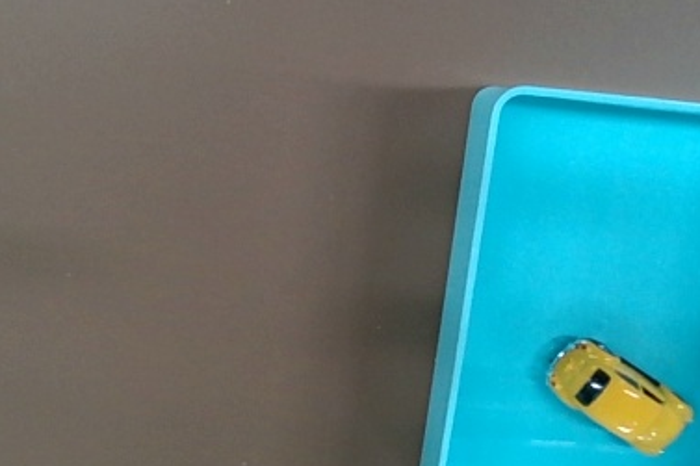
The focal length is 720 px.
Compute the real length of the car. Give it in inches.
4.0
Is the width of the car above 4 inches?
no
